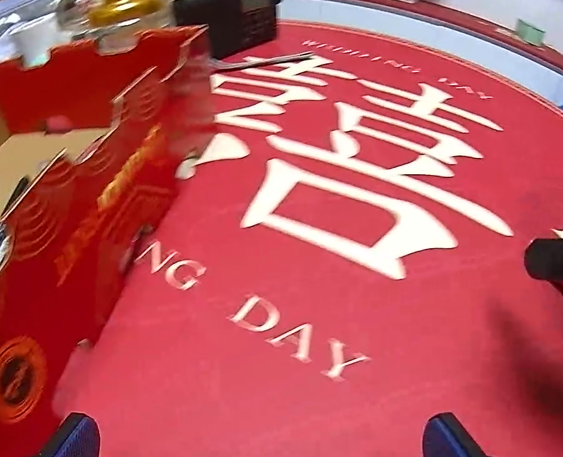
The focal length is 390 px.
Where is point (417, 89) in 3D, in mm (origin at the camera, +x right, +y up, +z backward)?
(145, 155, -383)

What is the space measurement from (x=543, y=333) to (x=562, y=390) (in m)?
0.04

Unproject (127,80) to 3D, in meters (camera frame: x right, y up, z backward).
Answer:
(-0.120, 0.125, -0.280)

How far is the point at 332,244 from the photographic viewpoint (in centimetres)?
21.4

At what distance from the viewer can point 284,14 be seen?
1730 millimetres

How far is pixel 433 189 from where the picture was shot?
254 mm

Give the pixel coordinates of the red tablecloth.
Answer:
[333,256]

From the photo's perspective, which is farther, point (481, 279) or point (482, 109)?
point (482, 109)

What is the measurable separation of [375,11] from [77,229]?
68.46 inches

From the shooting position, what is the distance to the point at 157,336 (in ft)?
0.56

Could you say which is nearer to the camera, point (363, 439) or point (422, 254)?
point (363, 439)

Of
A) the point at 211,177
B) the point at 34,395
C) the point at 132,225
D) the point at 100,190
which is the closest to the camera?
the point at 34,395

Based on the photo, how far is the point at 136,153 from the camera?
0.18 m

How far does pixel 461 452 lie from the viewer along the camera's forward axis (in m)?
0.08

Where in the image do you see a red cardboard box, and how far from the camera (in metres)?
(32, 281), 0.119 metres

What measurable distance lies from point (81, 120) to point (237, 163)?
16.6 centimetres

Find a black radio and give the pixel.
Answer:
(233,14)

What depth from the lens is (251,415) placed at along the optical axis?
0.14 meters

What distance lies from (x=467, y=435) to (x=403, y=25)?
1.75m

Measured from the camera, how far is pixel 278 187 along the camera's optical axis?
25.0 cm
